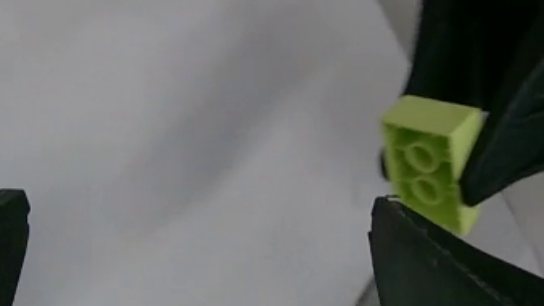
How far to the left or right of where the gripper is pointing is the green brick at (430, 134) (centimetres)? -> Maybe 8.2 centimetres to the right.
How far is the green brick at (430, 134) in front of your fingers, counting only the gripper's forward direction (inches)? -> Approx. 2.6 inches.
